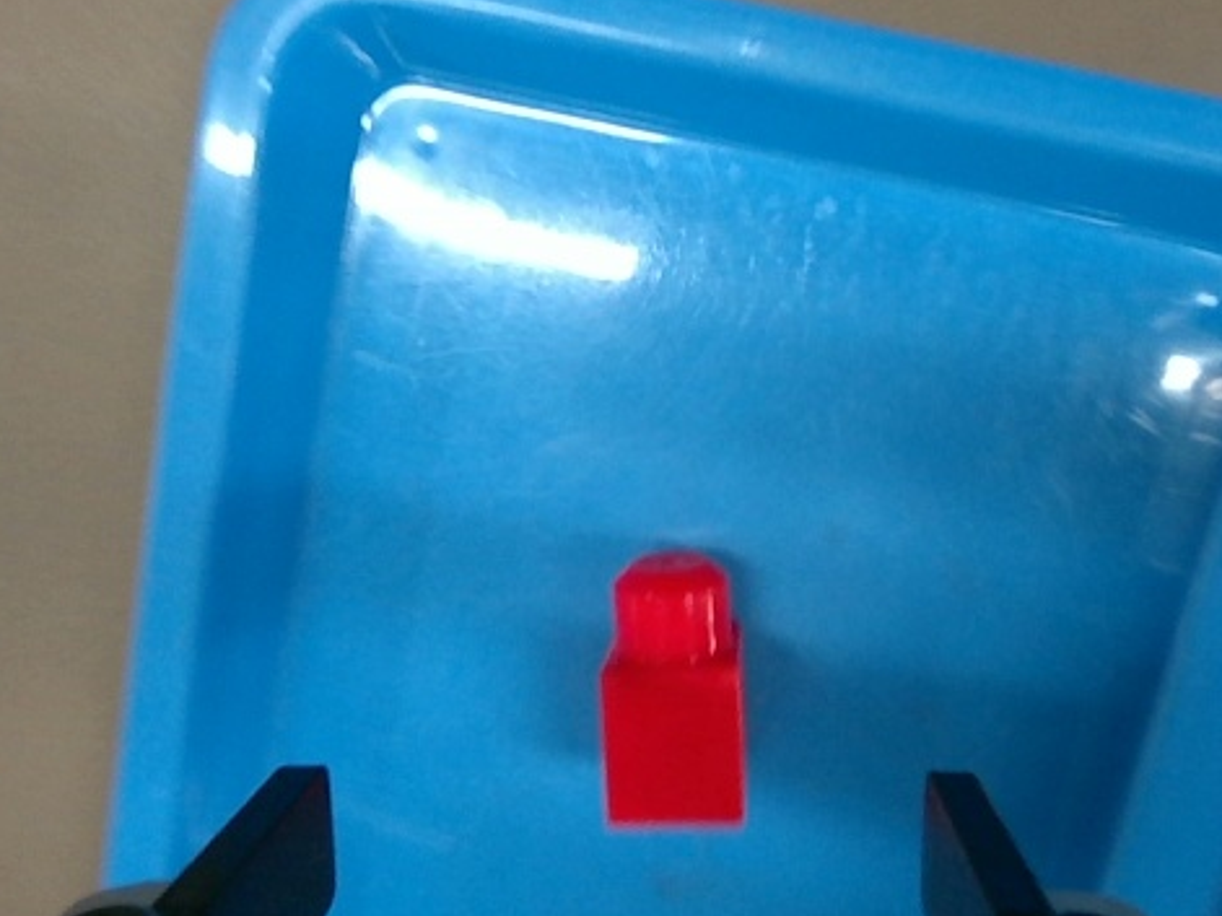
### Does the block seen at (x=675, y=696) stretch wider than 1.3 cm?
yep

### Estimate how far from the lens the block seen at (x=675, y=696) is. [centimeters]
about 22.1 cm

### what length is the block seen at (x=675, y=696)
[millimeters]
about 62 mm

